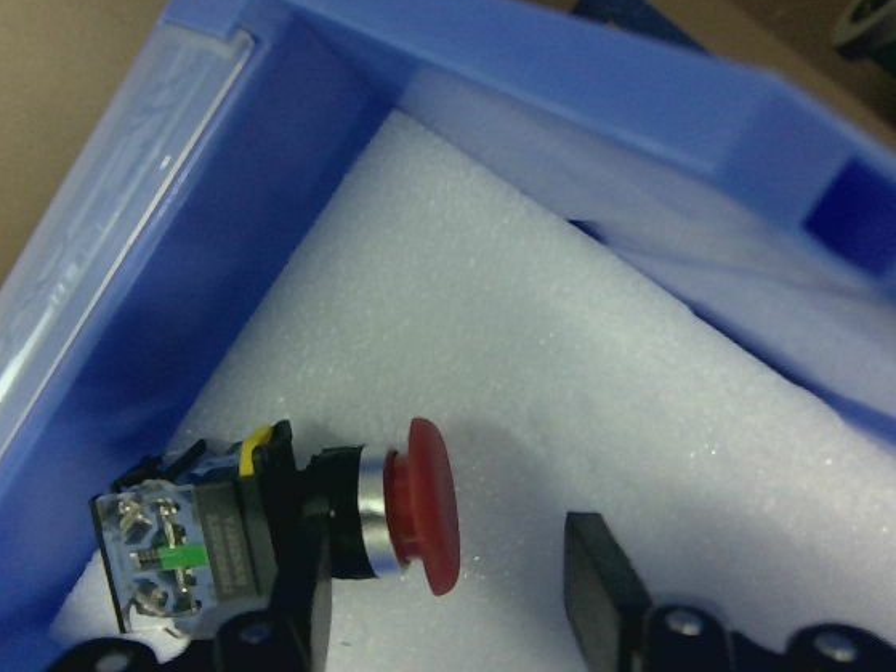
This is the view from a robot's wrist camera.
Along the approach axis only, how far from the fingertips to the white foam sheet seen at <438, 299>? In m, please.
0.032 m.
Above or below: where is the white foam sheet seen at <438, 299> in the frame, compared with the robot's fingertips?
Above.
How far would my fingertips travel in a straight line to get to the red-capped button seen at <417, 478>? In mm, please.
18 mm.
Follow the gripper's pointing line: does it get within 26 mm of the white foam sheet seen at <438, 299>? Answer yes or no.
No.
